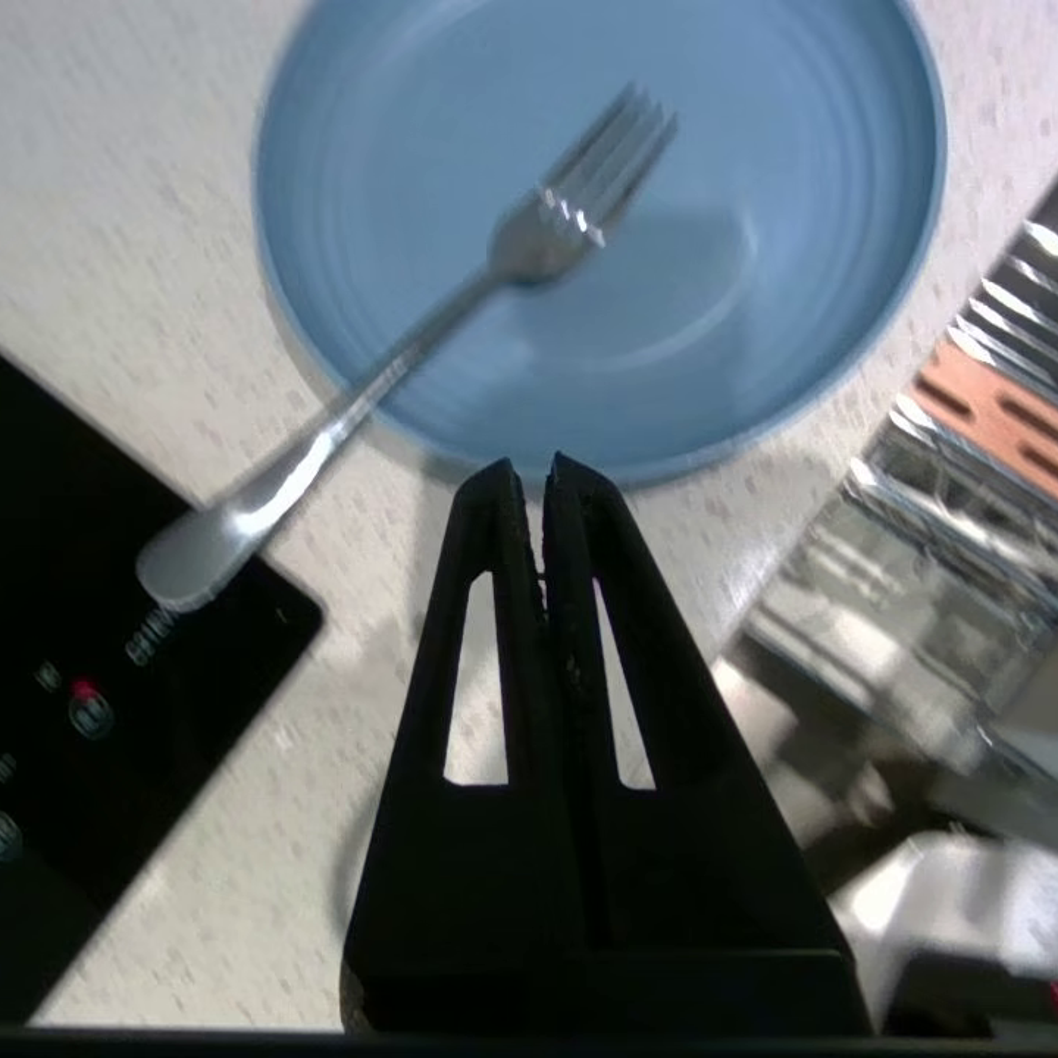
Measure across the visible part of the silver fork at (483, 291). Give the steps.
Real span ~ 21.3 cm
Edge pixels: (157, 604), (671, 113)
Apparent span = sqrt((671 - 157)**2 + (604 - 113)**2) = 711 px
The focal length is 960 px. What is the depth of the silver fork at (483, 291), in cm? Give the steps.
Depth = focal length * real span / apparent span = 960 * 21.3 / 711 = 28.8 cm
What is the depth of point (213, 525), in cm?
27.5
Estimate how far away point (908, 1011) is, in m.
0.81
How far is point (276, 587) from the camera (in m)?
0.29
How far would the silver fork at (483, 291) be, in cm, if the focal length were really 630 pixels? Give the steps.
Depth = focal length * real span / apparent span = 630 * 21.3 / 711 = 18.9 cm
